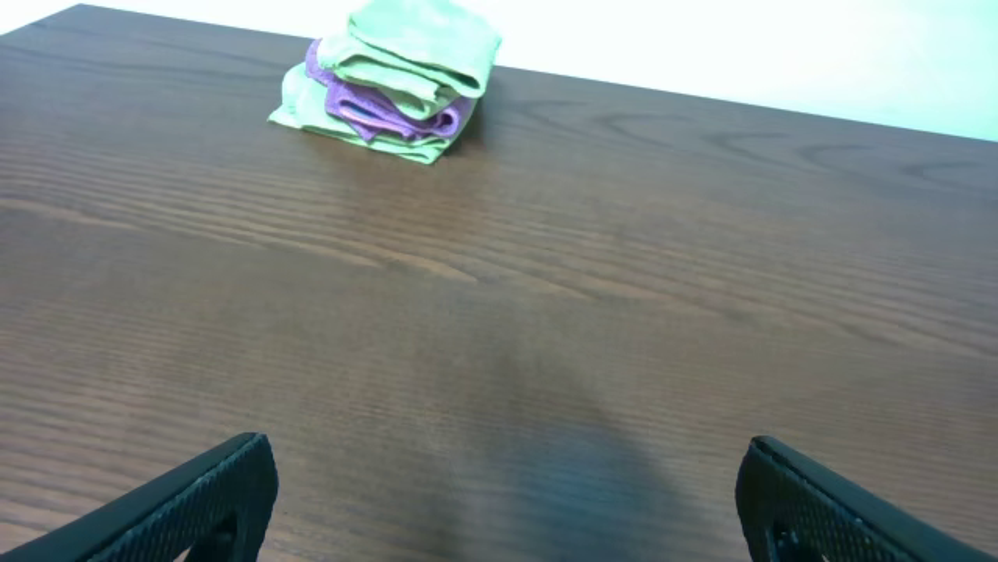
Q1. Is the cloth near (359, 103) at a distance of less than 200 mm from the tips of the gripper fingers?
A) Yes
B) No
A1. B

